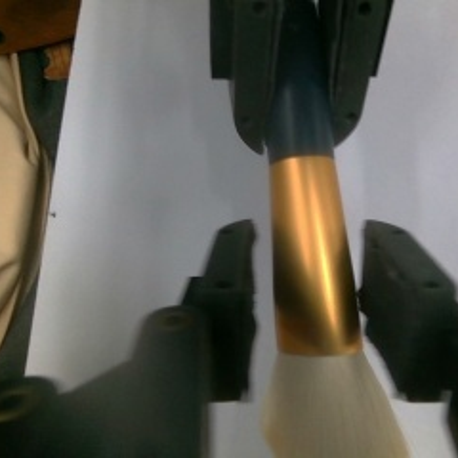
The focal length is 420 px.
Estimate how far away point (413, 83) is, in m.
0.167
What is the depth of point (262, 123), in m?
0.093
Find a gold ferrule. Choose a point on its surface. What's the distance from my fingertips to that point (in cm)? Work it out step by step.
Where the fingertips would meet: pixel (305, 252), depth ≈ 11.2 cm
Gold ferrule: pixel (313, 277), depth ≈ 8.2 cm
Forward = object depth − fingertip depth = 8.2 − 11.2 = -3.0 cm
Right of the fingertips ≈ -0.1 cm
Down from the fingertips ≈ 0.3 cm
Total distance = √(forward² + right² + down²) = √((-3.0)² + (-0.1)² + 0.3²) = 3.0 cm
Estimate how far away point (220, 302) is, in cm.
7.1
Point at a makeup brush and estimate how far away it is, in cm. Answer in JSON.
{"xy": [327, 416], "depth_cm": 7.6}
